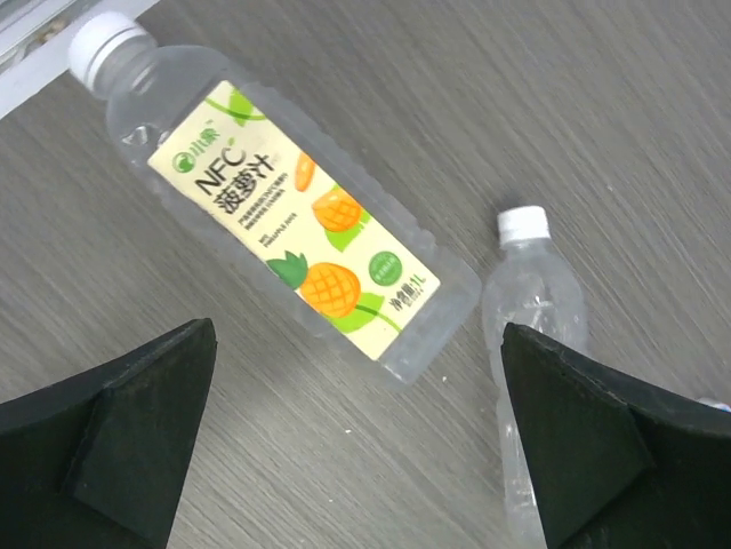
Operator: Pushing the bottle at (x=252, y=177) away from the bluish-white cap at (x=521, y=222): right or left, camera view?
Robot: left
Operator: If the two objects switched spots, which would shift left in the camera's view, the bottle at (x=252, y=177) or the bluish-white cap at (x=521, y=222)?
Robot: the bluish-white cap
